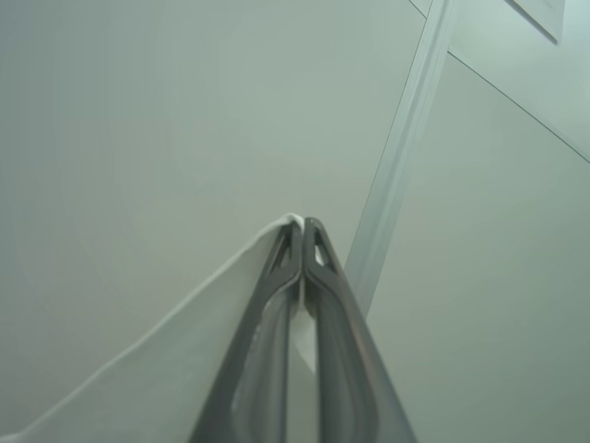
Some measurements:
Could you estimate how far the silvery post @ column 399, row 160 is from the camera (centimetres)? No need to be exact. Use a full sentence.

The camera is separated from the silvery post @ column 399, row 160 by 49 cm.

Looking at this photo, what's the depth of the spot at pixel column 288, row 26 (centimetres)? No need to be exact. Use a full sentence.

The spot at pixel column 288, row 26 has a depth from the camera of 42 cm.

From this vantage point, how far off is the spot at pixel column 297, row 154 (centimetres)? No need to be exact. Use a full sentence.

The estimated depth of the spot at pixel column 297, row 154 from the camera is 43 cm.

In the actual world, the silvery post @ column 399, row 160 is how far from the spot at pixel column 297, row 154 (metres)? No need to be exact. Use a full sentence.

The distance separating the silvery post @ column 399, row 160 and the spot at pixel column 297, row 154 is roughly 0.18 m.

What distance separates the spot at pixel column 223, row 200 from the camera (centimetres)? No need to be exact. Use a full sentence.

The spot at pixel column 223, row 200 has a depth from the camera of 39 cm.

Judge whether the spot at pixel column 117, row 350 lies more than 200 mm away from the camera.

Yes

